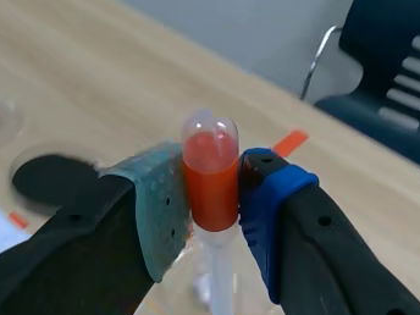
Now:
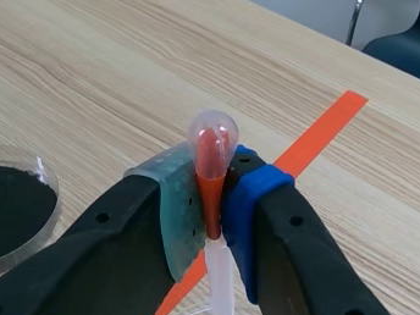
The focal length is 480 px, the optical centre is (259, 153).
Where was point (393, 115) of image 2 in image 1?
[326, 147]
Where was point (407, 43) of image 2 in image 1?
[350, 103]
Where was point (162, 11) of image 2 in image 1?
[170, 64]
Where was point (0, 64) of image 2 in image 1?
[60, 91]
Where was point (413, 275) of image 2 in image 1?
hidden
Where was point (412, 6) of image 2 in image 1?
[355, 73]
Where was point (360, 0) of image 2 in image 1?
[314, 64]
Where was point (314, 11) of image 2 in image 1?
[275, 70]
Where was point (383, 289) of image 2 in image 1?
hidden
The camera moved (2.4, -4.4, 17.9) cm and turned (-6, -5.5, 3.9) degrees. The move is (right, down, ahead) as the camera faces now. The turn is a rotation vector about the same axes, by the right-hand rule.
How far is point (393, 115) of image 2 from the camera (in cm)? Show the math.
Same point in image 1: (326, 147)
Lens distortion: small
Without the rotation = (326, 147) rotated by (6, 5.5, -3.9) degrees = (372, 90)
Disparity in y = 90 − 115 = -25 px
Pixels from centre = 90 − 153 = -63 px
Depth = (focal length × move down − pixels from centre × move ahead) / disparity = (480 × (-4.4) − (-63) × 17.9) / (-25) = (-2112 − (-1127.7)) / (-25) = -984.3 / (-25) = 39.4 cm
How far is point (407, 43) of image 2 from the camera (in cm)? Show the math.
Same point in image 1: (350, 103)
Lens distortion: small
Without the rotation = (350, 103) rotated by (6, 5.5, -3.9) degrees = (395, 42)
Disparity in x = 395 − 407 = -12 px
Pixels from centre = 395 − 259 = 136 px
Depth = (focal length × move right − pixels from centre × move ahead) / disparity = (480 × 2.4 − 136 × 17.9) / (-12) = (1152 − 2434.4) / (-12) = -1282.4 / (-12) = 106.9 cm
